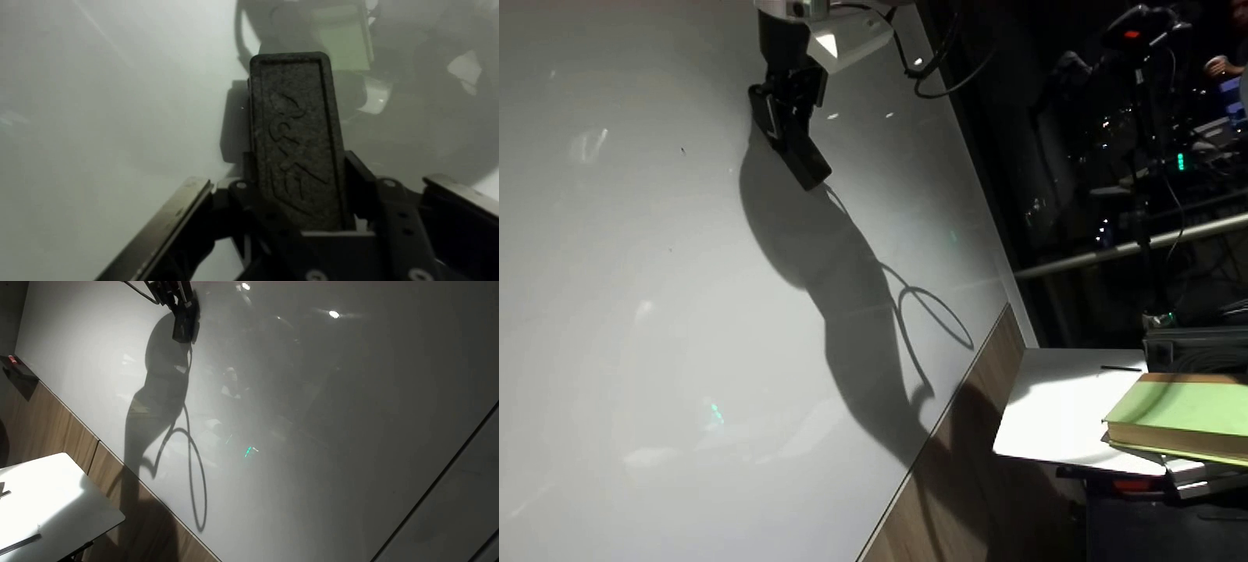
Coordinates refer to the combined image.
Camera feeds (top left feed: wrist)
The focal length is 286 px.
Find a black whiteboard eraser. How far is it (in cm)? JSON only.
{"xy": [294, 136], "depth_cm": 15.5}
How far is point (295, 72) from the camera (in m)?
0.168
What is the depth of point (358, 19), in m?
0.222
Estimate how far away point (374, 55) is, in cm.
21.5
